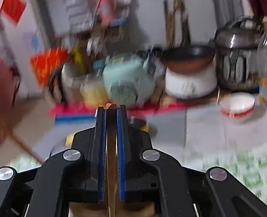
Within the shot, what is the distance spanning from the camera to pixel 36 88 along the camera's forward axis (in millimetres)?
2607

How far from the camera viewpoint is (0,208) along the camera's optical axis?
0.175 feet

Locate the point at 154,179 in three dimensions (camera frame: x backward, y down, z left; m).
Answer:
(-0.080, 0.027, -0.008)

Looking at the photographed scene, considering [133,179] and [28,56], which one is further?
[28,56]

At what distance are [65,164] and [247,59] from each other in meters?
0.824

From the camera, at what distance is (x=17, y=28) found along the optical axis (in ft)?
7.134

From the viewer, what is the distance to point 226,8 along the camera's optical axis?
1.929 meters

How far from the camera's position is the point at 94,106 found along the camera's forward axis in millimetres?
1051

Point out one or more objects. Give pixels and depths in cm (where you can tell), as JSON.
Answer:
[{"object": "chopstick", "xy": [111, 188]}, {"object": "red-and-white bowl", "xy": [238, 107], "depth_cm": 64.2}]

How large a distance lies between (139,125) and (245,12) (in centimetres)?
93.2

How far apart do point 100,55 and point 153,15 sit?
77.2cm

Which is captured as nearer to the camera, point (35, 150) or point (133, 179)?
point (133, 179)

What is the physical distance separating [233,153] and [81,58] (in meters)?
1.891

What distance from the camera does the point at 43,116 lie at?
213.3 cm

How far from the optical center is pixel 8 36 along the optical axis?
2.260 metres

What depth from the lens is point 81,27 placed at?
2041 mm

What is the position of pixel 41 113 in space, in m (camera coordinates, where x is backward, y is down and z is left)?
(-2.201, 0.092, 0.986)

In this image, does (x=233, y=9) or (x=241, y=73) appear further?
(x=233, y=9)
